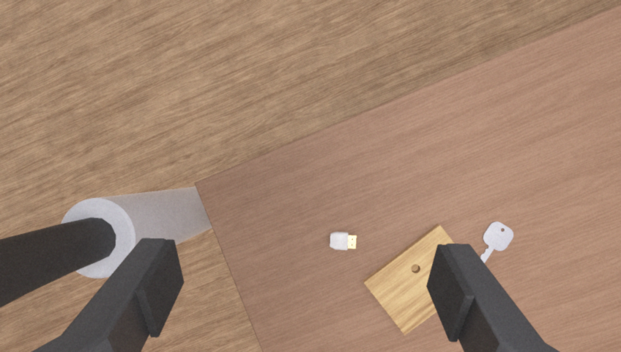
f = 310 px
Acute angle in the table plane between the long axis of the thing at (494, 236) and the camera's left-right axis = 58°
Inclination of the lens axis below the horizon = 86°
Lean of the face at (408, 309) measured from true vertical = 90°
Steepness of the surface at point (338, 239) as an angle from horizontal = 1°
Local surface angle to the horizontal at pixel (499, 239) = 0°
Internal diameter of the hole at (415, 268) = 1.0 centimetres
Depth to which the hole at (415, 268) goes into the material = 0.8 centimetres
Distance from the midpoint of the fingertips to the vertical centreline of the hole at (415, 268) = 12.6 centimetres
